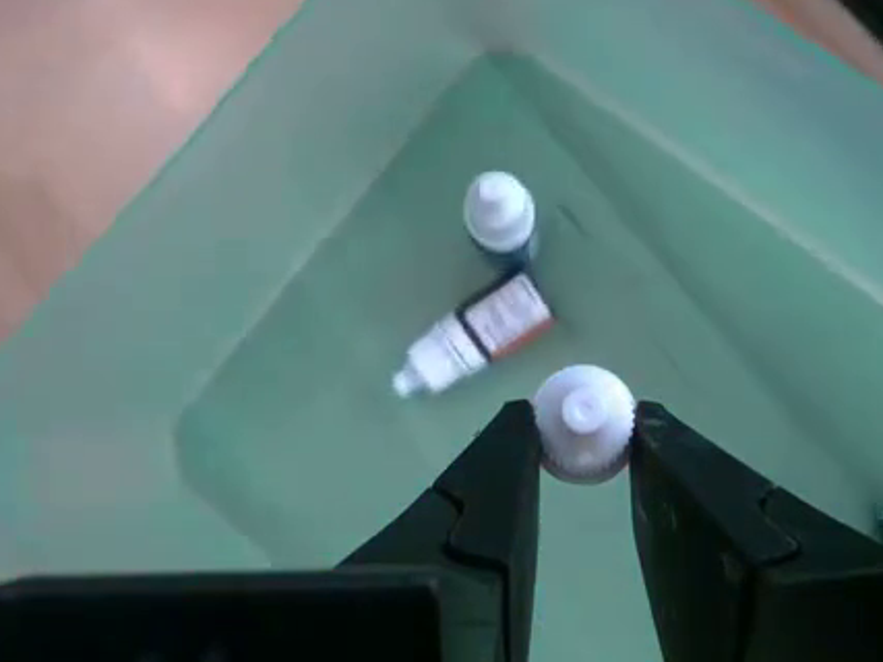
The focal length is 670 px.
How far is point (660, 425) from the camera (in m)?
0.09
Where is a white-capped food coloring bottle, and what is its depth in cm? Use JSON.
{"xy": [580, 416], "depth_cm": 9.2}
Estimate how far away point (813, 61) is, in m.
0.20
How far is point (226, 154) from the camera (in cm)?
21.2
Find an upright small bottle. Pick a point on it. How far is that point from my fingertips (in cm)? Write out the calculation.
Where the fingertips would meet: at (582, 429), depth ≈ 10.9 cm
Upright small bottle: at (497, 212), depth ≈ 16.1 cm
Forward = object depth − fingertip depth = 16.1 − 10.9 = 5.2 cm
Right of the fingertips ≈ -1.5 cm
Down from the fingertips ≈ -4.3 cm
Distance = √(forward² + right² + down²) = √(5.2² + (-1.5)² + (-4.3)²) = 6.9 cm
